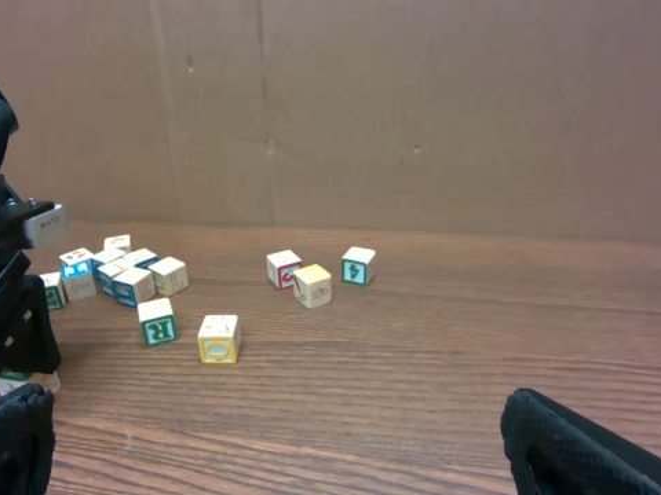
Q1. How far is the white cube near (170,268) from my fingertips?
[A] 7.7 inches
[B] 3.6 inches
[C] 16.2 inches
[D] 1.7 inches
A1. C

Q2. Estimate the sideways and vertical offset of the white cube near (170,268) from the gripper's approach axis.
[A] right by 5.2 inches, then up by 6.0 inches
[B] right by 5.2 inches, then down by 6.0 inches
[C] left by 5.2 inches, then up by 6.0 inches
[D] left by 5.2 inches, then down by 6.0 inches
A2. D

